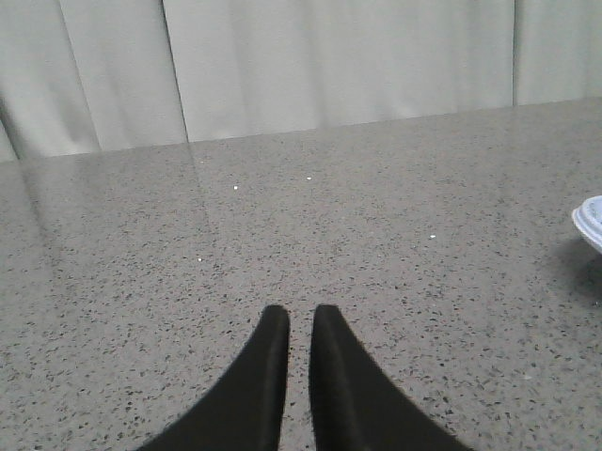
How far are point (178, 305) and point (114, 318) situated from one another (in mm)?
37

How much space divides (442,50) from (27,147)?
561 millimetres

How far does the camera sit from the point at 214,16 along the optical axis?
1.818ft

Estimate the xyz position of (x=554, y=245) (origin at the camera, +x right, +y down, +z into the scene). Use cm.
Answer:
(16.0, 2.5, 29.5)

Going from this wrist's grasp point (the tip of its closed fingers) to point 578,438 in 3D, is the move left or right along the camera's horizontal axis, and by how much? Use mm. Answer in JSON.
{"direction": "right", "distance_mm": 103}

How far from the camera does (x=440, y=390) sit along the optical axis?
0.660 ft

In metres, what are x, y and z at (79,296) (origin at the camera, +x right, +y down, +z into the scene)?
(-0.143, 0.058, 0.301)

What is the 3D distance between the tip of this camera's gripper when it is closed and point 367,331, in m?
0.133

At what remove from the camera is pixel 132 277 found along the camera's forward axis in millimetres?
315

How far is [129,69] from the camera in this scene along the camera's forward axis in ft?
1.902

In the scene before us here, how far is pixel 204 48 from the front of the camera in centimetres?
57.0

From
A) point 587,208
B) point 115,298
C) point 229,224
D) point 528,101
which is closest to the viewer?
point 587,208

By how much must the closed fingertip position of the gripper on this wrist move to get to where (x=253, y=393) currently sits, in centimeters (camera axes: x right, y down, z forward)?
(-0.7, -0.3, -4.2)

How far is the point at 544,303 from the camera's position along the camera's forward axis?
9.67 inches

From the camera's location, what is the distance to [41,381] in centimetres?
23.2

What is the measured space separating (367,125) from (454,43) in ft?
0.487

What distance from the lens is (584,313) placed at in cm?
23.6

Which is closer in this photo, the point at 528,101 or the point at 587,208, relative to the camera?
the point at 587,208

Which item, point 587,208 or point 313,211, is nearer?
point 587,208

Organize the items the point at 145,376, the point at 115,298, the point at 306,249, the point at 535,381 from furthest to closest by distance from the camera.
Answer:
1. the point at 306,249
2. the point at 115,298
3. the point at 145,376
4. the point at 535,381

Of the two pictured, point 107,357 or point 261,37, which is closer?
point 107,357

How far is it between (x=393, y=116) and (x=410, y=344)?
0.446 meters

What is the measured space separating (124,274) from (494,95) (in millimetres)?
514

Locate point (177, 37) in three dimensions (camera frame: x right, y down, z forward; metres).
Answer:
(-0.151, -0.206, 0.567)

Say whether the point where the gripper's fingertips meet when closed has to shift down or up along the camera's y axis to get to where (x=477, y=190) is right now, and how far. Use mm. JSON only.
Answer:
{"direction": "up", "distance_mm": 47}

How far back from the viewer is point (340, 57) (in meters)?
0.605

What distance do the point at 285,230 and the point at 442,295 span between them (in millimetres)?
135
